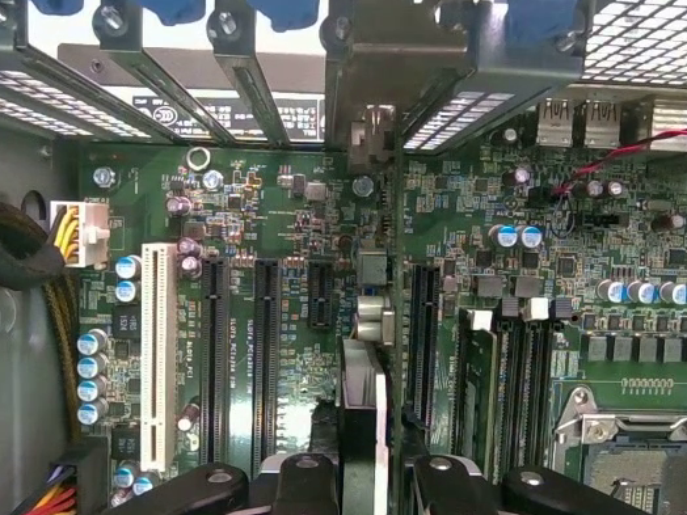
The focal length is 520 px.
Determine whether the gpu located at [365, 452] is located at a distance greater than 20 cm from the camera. no
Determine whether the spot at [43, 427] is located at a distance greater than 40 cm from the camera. no
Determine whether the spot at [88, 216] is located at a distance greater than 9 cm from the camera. yes
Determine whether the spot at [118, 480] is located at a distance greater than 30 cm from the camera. no
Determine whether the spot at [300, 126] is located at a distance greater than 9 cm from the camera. yes
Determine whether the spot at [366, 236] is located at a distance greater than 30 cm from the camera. no
